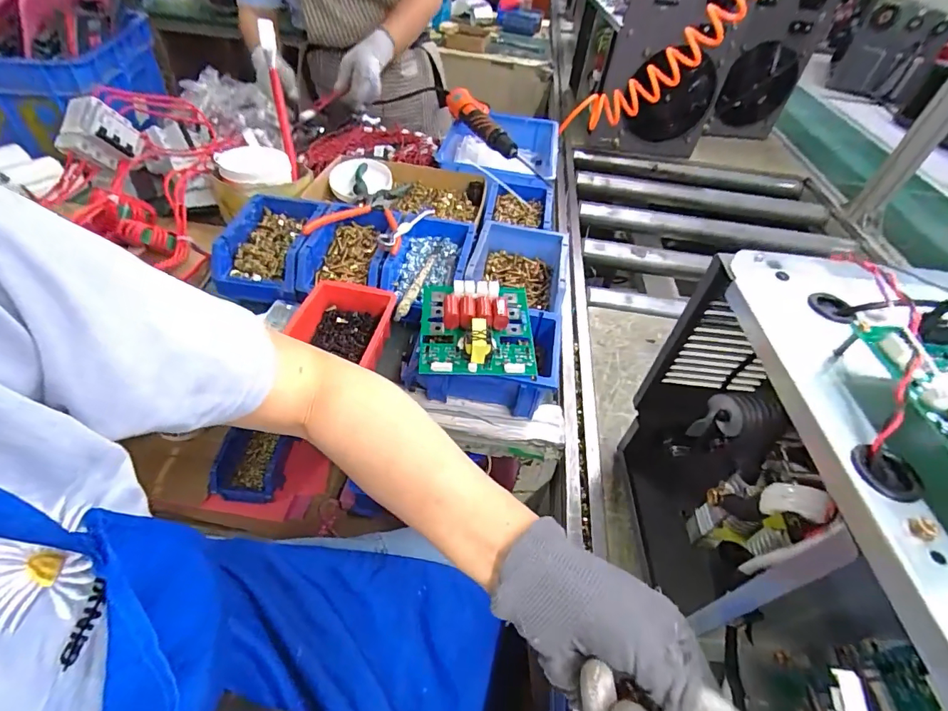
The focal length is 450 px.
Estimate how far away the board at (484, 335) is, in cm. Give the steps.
Edge pixels: (419, 330), (532, 331)
Physical size parallel to the image plane ≈ 11.7 cm
Apparent size = √((532 − 419)² + (331 − 330)²) = 113 px
Distance from the camera = focal length × physical size / apparent size = 450 × 11.7 / 113 = 46.6 cm
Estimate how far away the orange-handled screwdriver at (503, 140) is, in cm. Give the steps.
Edge pixels: (448, 92), (549, 180)
Physical size parallel to the image plane ≈ 24.4 cm
Apparent size = √((549 − 448)² + (180 − 92)²) = 134 px
Distance from the camera = focal length × physical size / apparent size = 450 × 24.4 / 134 = 81.9 cm
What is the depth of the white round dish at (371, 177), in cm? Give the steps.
Edge pixels: (328, 180), (393, 180)
Physical size parallel to the image plane ≈ 10.7 cm
Apparent size = 393 − 328 = 65 px
Distance from the camera = focal length × physical size / apparent size = 450 × 10.7 / 65 = 74.1 cm
